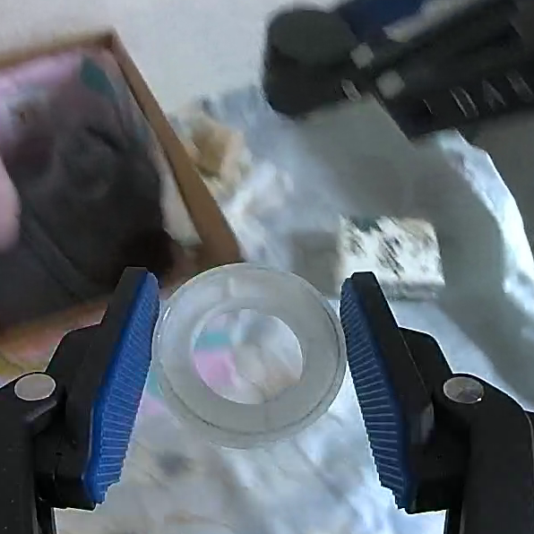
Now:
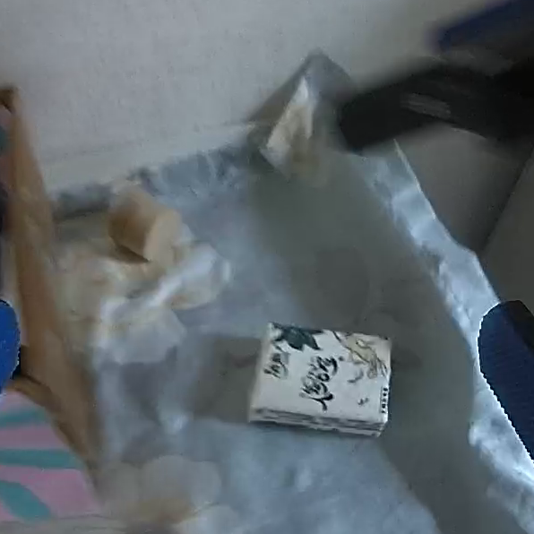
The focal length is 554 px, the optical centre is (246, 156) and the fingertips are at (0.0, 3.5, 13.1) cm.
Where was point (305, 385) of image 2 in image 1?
[379, 259]
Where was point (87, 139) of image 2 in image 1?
[159, 75]
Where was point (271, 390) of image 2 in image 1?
[355, 264]
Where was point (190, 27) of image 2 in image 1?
out of view
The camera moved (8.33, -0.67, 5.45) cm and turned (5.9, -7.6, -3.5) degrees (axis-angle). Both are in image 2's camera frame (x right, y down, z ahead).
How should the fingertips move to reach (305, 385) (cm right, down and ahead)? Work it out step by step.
Match in image 1: (379, 259)
Lens distortion: large, but it has little effect on this depth
With the camera's turn undone = (379, 259) rotated by (-5.9, 7.6, 3.5) degrees = (456, 336)
Shift in x = 456 - 305 = 151 px
Pixels from centre = 456 - 246 = 210 px
Depth = (focal length * move right - pixels from centre * move ahead) / shift = (554 * 8.33 - 210 * 5.45) / 151 = (4614.82 - 1144.5) / 151 = 3470.32 / 151 = 23.0 cm
Right of the camera ≈ 2.6 cm
Down from the camera ≈ 10.2 cm
Offset = (right, down, depth) - fingertips = (2.6, 10.2, 23.0) - (0.0, 3.5, 13.1) = (2.6, 6.7, 9.9) cm
Is that point where the fingertips would close? no
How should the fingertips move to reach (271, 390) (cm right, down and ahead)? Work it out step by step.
Match in image 1: (355, 264)
Lens distortion: large, but it has little effect on this depth
With the camera's turn undone = (355, 264) rotated by (-5.9, 7.6, 3.5) degrees = (429, 339)
Shift in x = 429 - 271 = 158 px
Pixels from centre = 429 - 246 = 183 px
Depth = (focal length * move right - pixels from centre * move ahead) / shift = (554 * 8.33 - 183 * 5.45) / 158 = (4614.82 - 997.35) / 158 = 3617.47 / 158 = 22.9 cm
Right of the camera ≈ 1.1 cm
Down from the camera ≈ 10.3 cm
Offset = (right, down, depth) - fingertips = (1.1, 10.3, 22.9) - (0.0, 3.5, 13.1) = (1.1, 6.8, 9.8) cm
Is that point where the fingertips would close? no
